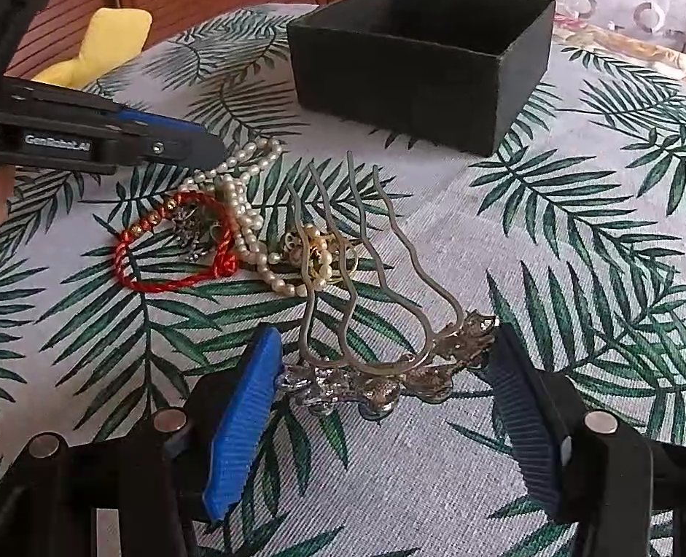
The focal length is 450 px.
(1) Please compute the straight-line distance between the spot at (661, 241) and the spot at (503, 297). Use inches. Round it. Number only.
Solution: 3
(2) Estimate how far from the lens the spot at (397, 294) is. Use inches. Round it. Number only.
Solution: 7
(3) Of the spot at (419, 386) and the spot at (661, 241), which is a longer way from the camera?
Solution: spot at (661, 241)
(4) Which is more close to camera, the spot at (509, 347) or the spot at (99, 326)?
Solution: spot at (509, 347)
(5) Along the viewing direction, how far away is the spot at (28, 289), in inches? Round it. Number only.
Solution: 7
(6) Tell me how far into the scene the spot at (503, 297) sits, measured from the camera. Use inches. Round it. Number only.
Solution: 6
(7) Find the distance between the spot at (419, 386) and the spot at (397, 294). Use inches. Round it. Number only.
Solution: 2
